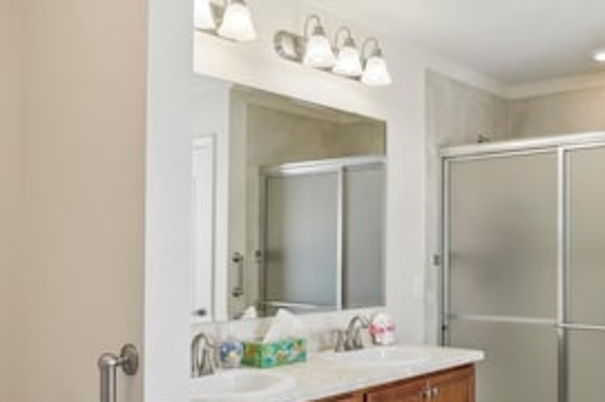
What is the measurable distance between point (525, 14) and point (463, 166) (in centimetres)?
94

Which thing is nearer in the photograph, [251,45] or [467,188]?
[251,45]

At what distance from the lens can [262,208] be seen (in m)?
2.87

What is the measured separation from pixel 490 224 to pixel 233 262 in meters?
1.49

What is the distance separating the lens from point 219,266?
2727 millimetres

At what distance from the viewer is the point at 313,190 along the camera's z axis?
3.07 meters

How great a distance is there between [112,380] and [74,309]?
275mm

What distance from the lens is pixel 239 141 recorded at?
2.81 m

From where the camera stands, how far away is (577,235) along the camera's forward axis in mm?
3180

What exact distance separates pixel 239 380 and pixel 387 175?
1.34 metres

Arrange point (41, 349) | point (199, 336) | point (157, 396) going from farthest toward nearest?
point (199, 336) → point (41, 349) → point (157, 396)

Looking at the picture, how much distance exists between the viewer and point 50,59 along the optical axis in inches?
84.0

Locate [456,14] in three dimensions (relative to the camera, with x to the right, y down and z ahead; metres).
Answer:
(0.72, -0.85, 3.09)

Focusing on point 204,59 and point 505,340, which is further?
point 505,340

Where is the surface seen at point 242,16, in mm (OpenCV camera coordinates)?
(-187, -643, 2558)

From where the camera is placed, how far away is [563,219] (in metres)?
3.24

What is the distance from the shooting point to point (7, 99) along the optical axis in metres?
2.25

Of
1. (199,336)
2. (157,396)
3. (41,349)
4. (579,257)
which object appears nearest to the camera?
(157,396)

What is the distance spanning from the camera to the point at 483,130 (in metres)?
4.10

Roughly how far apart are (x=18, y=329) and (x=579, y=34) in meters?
2.70

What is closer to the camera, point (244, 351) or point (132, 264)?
point (132, 264)

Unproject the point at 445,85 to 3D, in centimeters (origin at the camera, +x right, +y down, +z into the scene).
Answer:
(82, -64, 380)

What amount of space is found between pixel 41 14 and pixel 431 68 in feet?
6.88
